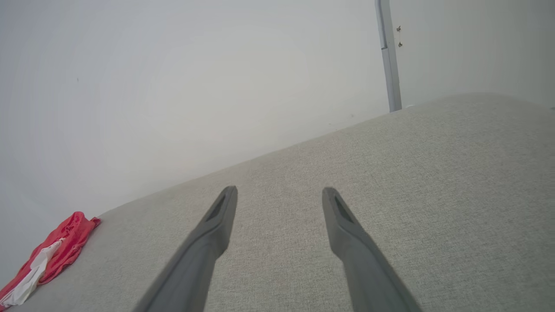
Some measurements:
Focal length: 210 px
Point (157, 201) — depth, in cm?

Point (157, 201) sits about 50.8 cm away.

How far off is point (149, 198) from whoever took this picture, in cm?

Roughly 55.5 cm.

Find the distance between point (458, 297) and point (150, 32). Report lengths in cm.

Roughly 71.7 cm.

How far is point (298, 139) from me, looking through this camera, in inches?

About 26.1 in from the camera.

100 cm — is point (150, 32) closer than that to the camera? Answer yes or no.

Yes

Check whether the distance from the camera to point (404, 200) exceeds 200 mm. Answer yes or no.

Yes

